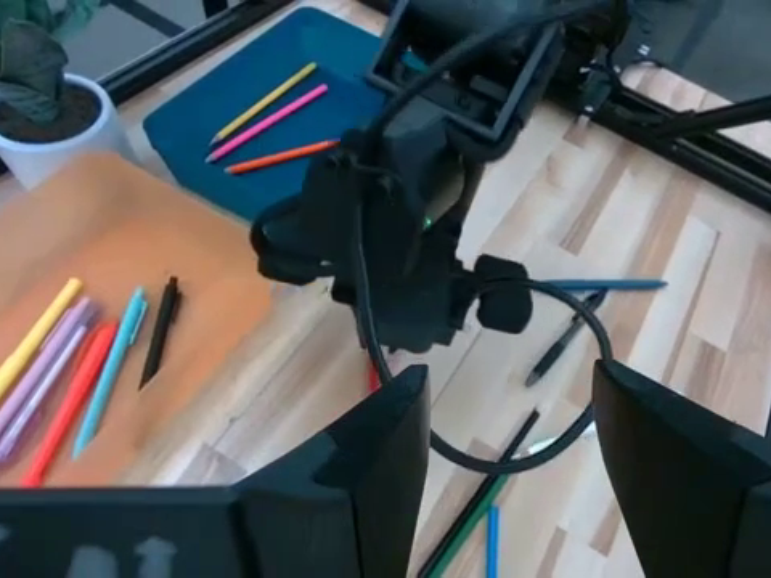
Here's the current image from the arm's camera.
At what distance from the camera does the blue pen @ 137,307 appear? Use cm. Just the number.
42.3
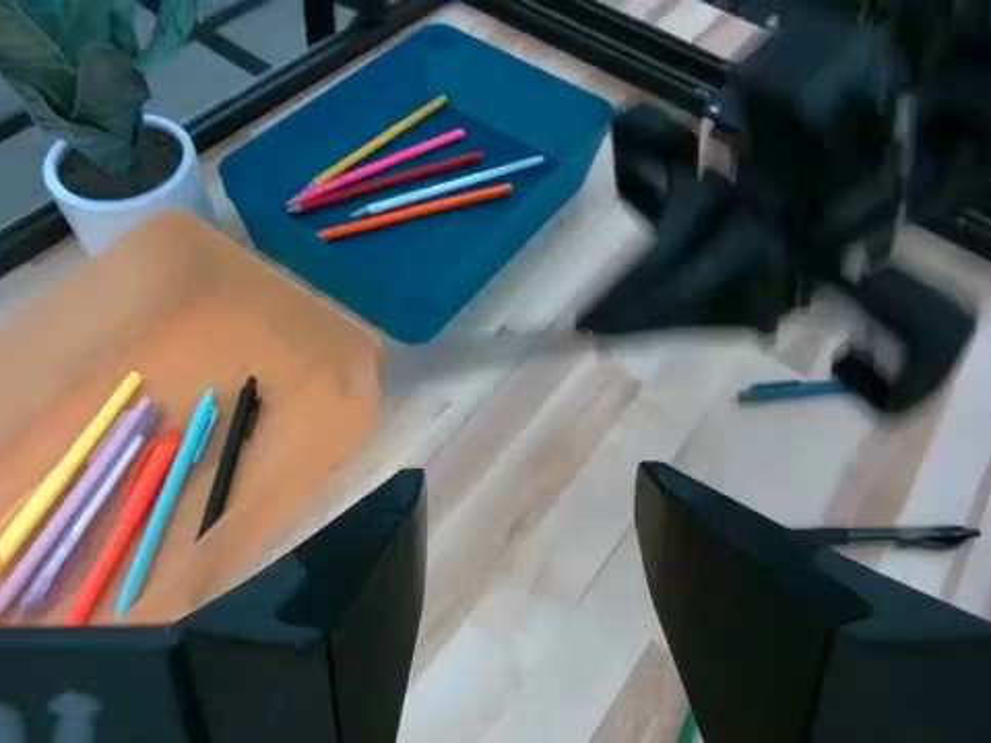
At what distance from the camera does the black pen @ 246,403 appear? Use cm. Just the number.
42.3
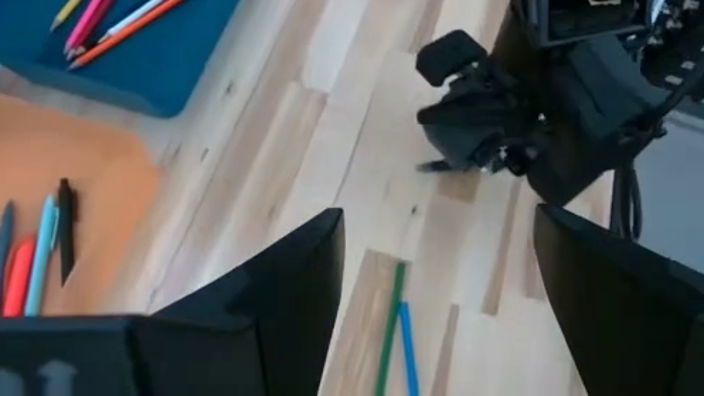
At what distance from the camera does the black pen @ 65,191 appear? Use cm. Just the number.
41.7
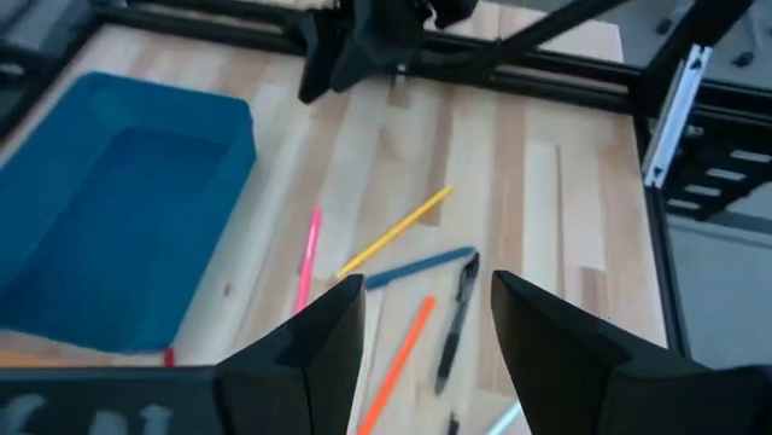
At what distance from the camera does the yellow stick @ 405,222 appear? Use cm. Just the number.
41.0
